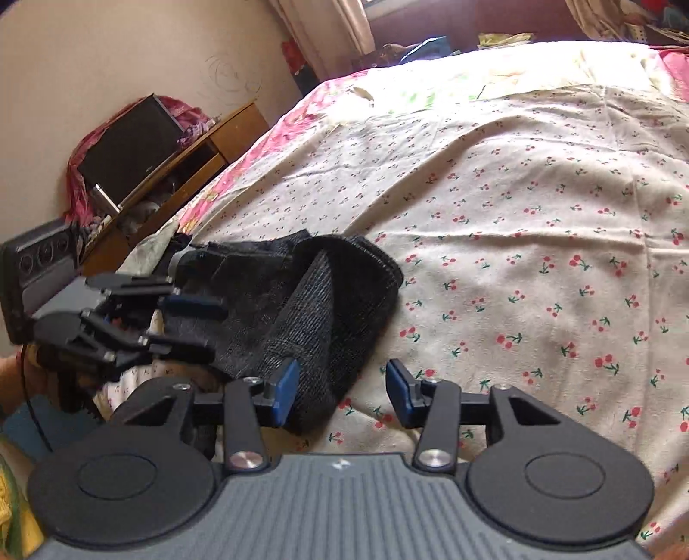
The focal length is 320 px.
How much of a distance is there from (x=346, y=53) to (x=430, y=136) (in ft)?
6.685

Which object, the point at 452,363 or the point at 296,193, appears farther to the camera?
the point at 296,193

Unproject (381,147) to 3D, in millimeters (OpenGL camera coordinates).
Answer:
(75, 257, -542)

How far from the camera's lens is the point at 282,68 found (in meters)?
2.158

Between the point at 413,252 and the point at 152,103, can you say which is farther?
the point at 152,103

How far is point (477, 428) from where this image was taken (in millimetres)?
179

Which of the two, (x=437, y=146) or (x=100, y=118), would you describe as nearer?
(x=437, y=146)

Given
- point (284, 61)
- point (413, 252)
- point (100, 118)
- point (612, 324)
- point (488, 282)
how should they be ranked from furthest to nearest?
point (284, 61), point (100, 118), point (413, 252), point (488, 282), point (612, 324)

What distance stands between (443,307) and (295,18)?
261.3 cm

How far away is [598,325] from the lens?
0.562 feet

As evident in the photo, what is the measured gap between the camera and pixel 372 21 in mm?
1673

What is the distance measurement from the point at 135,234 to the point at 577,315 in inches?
61.38

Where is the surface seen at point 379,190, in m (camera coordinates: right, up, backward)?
(0.057, 0.140, -0.442)

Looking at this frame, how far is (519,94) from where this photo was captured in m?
0.437

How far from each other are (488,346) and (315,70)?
2.608 metres

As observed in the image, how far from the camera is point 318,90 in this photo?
1.303m

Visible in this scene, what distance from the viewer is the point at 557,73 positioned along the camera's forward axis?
16.43 inches

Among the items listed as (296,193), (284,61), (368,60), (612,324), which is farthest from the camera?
(284,61)

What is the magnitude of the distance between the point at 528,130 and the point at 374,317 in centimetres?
36.3

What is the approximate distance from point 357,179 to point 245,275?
0.816ft

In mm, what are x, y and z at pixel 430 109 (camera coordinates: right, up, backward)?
(184, 363, -558)

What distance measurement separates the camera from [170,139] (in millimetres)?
1546

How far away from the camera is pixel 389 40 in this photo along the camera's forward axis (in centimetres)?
169.0
